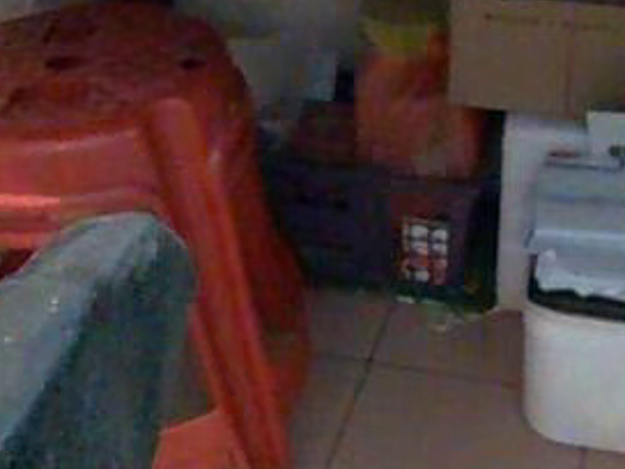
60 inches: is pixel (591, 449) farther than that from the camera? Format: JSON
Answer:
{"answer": false}
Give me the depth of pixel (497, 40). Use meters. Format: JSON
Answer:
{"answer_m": 1.016}
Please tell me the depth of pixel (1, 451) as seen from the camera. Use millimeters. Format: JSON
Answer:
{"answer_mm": 66}
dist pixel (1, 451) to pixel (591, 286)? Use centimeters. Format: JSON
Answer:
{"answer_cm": 85.7}
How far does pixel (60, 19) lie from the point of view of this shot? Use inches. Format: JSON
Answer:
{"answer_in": 37.2}
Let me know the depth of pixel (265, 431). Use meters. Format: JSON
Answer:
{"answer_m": 0.960}
